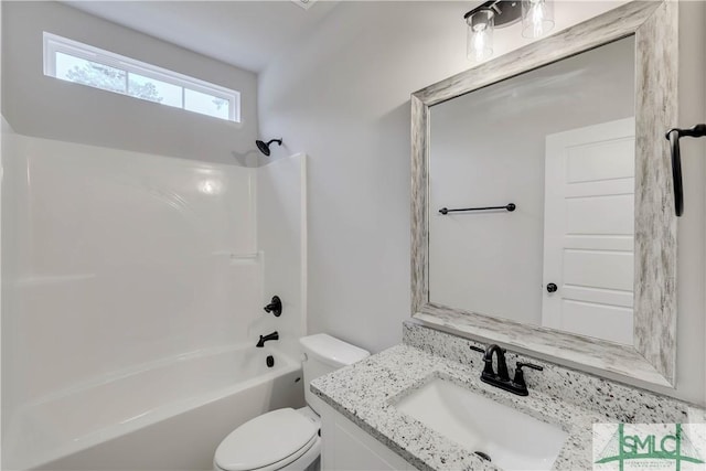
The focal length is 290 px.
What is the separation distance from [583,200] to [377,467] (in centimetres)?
97

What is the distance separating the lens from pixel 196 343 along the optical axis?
7.37 ft

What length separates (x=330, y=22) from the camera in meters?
1.75

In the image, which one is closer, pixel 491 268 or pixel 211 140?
pixel 491 268

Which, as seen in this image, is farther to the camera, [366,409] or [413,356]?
[413,356]

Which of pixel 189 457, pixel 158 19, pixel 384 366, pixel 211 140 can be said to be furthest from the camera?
pixel 211 140

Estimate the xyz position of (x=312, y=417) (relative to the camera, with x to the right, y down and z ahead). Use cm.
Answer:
(-21, 97, 152)

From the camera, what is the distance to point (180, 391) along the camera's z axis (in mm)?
2076

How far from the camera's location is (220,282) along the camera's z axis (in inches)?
93.1

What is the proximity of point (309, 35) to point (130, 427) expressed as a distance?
244 cm

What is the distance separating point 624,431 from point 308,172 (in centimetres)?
182

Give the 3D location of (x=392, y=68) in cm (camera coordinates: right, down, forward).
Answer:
(19, -80, 138)

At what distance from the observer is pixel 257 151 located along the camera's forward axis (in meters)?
2.56

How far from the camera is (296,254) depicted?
2.04 meters

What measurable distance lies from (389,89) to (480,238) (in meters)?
0.84

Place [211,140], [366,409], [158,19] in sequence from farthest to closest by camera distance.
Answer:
[211,140]
[158,19]
[366,409]

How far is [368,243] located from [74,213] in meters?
1.89

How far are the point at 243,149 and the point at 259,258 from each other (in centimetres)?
97

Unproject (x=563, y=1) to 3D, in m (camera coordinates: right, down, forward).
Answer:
(0.64, -0.71, 0.87)

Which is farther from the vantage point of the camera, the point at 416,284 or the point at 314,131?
the point at 314,131

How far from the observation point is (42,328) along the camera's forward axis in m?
1.71

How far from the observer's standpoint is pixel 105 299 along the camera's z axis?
74.9 inches

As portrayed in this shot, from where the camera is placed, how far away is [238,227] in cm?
248
